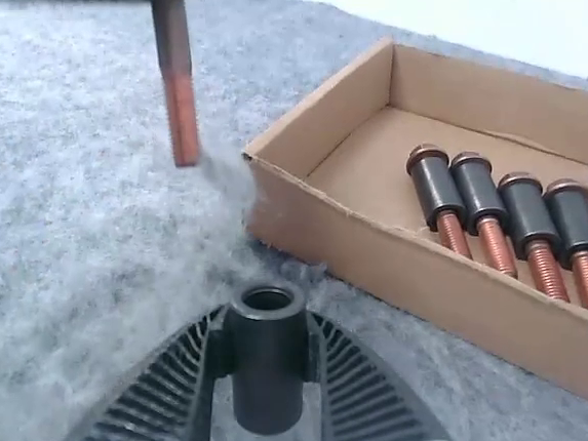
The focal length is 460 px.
<question>What's the length of the vector from the point at (37, 143) to the point at (436, 387) in cm?</question>
<answer>22.7cm.</answer>
<question>Quick check: how far is the point at (500, 46) from the point at (125, 123) in cm?</question>
<answer>30.7cm.</answer>
<question>What's the depth to the point at (436, 387) in cm?</question>
<answer>15.9cm.</answer>
<question>Where along the depth axis is the point at (500, 46), counting from the camera in cm?</question>
<answer>38.7cm.</answer>
<question>How far is the point at (125, 123) from me, looking through this camera in cm?</question>
<answer>26.8cm.</answer>
<question>What's the distance between the point at (555, 96) and the point at (437, 191) in cm?</question>
<answer>10.0cm.</answer>
<question>Estimate how far from the lens the point at (437, 191) is. (Unit: cm)</question>
<answer>21.5cm.</answer>
